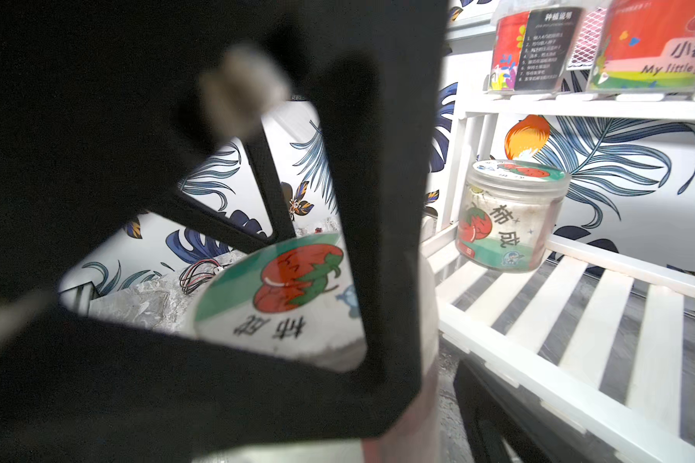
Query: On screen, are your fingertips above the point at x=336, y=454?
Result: yes
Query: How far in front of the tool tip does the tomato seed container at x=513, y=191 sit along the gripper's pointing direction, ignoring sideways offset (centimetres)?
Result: 15.6 cm
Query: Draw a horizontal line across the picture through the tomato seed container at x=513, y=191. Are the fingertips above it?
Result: no
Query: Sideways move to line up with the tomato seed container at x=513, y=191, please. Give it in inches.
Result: 6.1 in right
